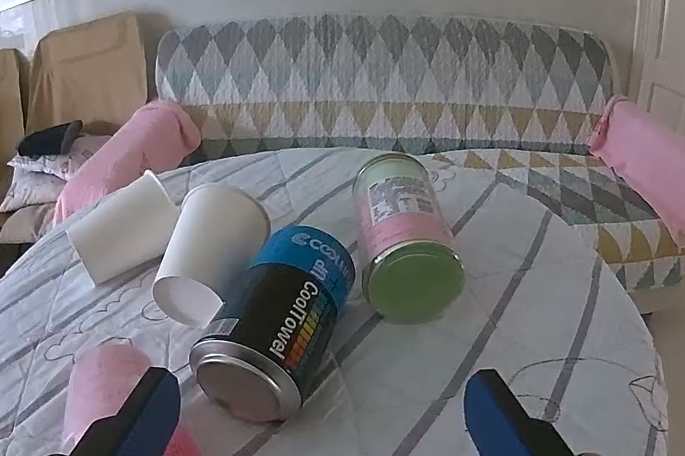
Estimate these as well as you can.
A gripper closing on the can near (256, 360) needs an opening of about 2.4 inches.
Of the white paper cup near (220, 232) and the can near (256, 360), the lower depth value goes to the can.
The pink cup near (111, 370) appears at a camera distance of 7.9 inches.
